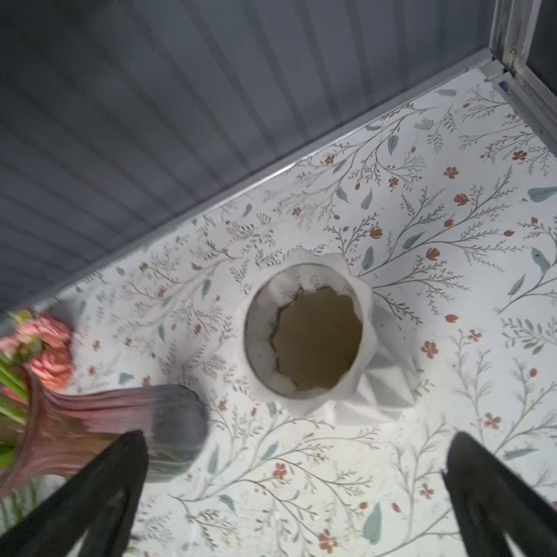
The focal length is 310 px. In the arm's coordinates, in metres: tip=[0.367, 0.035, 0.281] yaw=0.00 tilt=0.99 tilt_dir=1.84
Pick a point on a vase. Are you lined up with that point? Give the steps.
Vase: at (73, 426)
Going straight down, the gripper lands at: (394, 441)
Offset right in the picture ≈ -0.242 m
Offset up in the picture ≈ 0.014 m
Picture right, in the arm's axes = (cos(yaw), sin(yaw)) = (cos(0.00), sin(0.00)) = (1.000, 0.000)
Picture up, in the arm's axes = (-sin(yaw), cos(yaw)) = (0.000, 1.000)
Move = offset right · picture right + offset up · picture up = -0.242 · (1.000, 0.000) + 0.014 · (0.000, 1.000) = (-0.242, 0.014) m
New position = tip + move = (0.367, 0.035) + (-0.242, 0.014) = (0.125, 0.049) m
Distance to move = √((-0.242)² + 0.014²) = 0.242 m
Lined up (within 0.02 m)? 0.242 ≥ 0.02, so no
